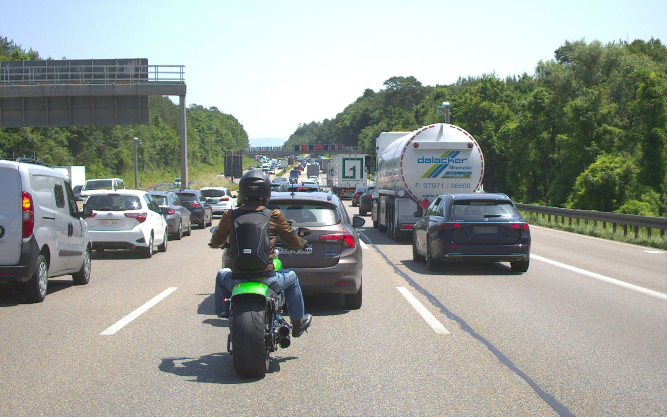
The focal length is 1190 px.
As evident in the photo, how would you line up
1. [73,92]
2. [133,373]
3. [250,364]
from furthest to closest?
[73,92] > [133,373] > [250,364]

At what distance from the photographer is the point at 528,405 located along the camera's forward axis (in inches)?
332

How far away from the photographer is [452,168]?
32.9m

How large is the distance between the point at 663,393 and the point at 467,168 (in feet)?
79.0

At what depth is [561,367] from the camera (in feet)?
34.0

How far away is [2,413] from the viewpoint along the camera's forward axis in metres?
7.98

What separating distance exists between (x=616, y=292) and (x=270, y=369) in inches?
406

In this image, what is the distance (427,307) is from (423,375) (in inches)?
220

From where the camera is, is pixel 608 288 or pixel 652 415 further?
pixel 608 288

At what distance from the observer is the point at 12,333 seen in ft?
41.0

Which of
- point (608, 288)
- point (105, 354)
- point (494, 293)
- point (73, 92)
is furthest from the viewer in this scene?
point (73, 92)

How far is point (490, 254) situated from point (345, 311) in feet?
22.3

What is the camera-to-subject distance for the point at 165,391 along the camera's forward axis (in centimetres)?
896

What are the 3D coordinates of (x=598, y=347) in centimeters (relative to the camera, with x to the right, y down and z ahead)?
(263, 140, 1169)

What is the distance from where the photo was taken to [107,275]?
68.2 feet

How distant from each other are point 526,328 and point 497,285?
5.91 m

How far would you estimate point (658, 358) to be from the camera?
35.4 feet

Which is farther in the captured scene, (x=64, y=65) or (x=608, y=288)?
(x=64, y=65)

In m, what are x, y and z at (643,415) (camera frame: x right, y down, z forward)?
(2.14, 1.43, 8.15)

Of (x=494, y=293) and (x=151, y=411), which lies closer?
(x=151, y=411)

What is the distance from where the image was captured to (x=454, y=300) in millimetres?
16450

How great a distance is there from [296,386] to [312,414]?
42.9 inches

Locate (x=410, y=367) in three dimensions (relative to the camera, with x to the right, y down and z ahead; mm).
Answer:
(677, 1392, 10246)
